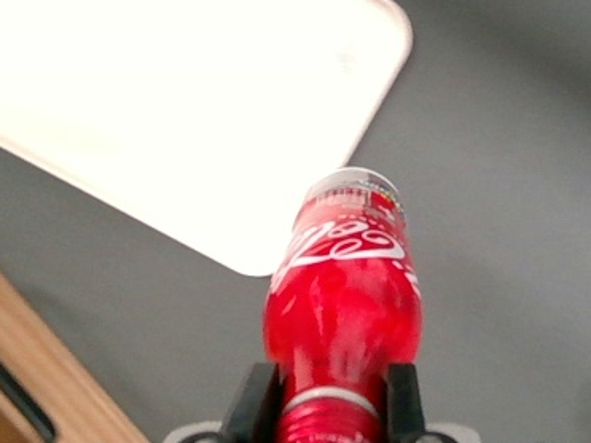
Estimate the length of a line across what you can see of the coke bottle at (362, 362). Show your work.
Actual span ≈ 3.7 cm
Edges: (274, 362), (413, 362)
Apparent span = 413 - 274 = 139 px
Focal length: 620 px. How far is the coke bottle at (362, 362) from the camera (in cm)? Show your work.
Depth = focal length · actual span / apparent span = 620 · 3.7 / 139 = 16.5 cm
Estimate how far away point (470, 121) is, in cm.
54.1
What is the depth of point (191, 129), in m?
0.530
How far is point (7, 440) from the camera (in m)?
0.431
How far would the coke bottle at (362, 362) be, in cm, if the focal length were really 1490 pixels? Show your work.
Depth = focal length · actual span / apparent span = 1490 · 3.7 / 139 = 39.7 cm
